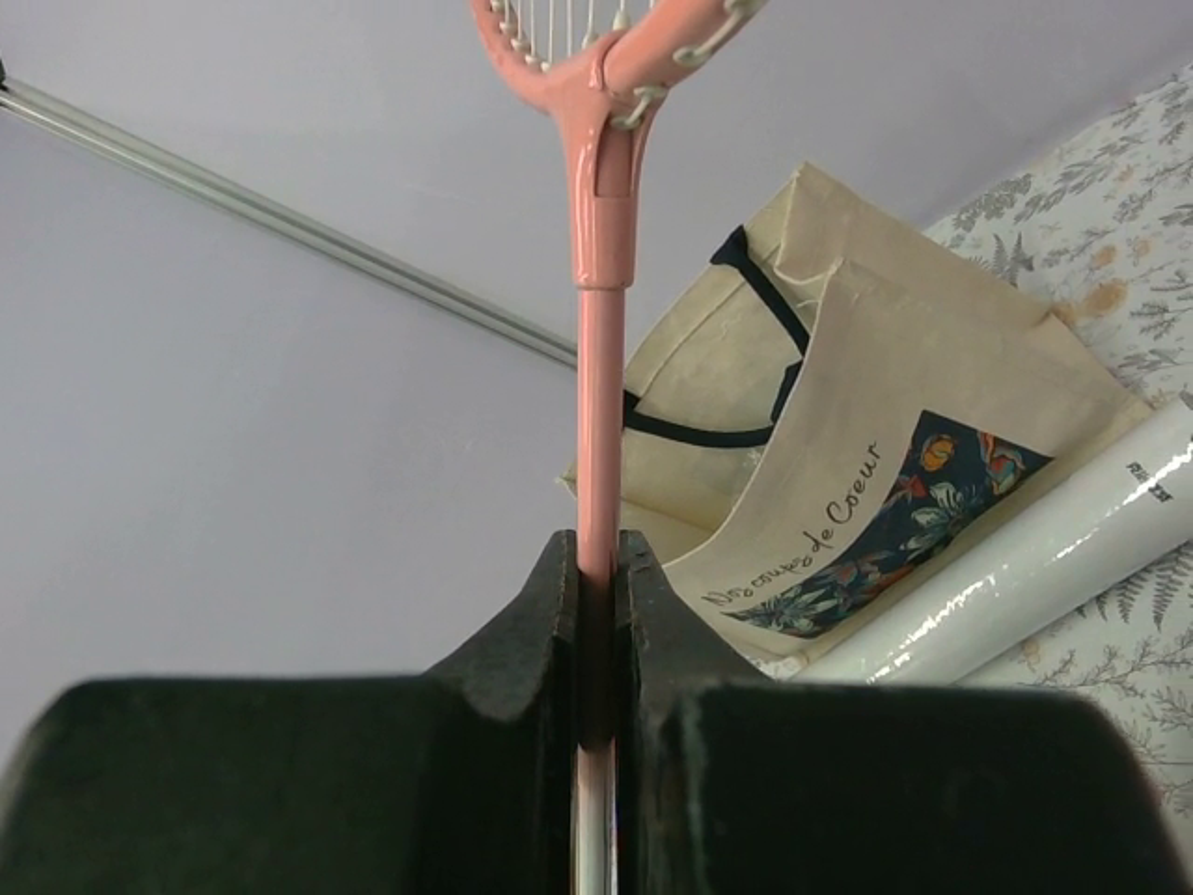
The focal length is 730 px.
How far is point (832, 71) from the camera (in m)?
0.621
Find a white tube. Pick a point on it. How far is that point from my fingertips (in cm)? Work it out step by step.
Where the fingertips would meet: pixel (595, 550), depth ~ 14.9 cm
White tube: pixel (1121, 511), depth ~ 40.0 cm
Forward = object depth - fingertip depth = 40.0 - 14.9 = 25.1 cm
Right of the fingertips ~ 28.9 cm
Down from the fingertips ~ 1.2 cm
Distance = sqrt(forward**2 + right**2 + down**2) = sqrt(25.1**2 + 28.9**2 + 1.2**2) = 38.3 cm
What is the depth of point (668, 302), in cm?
96.5
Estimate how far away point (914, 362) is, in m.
0.420
